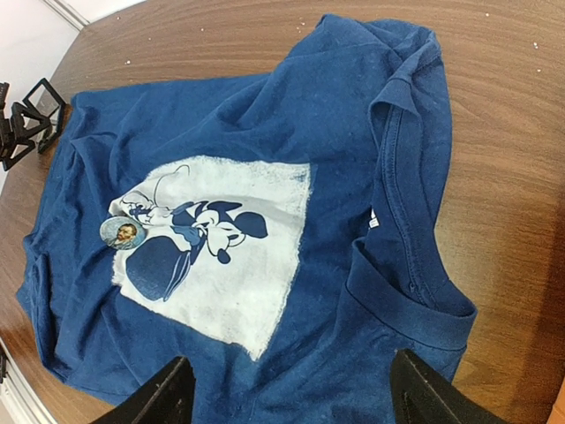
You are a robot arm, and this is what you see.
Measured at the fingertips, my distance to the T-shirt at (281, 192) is 0.15 metres.
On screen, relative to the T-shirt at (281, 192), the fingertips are lower.
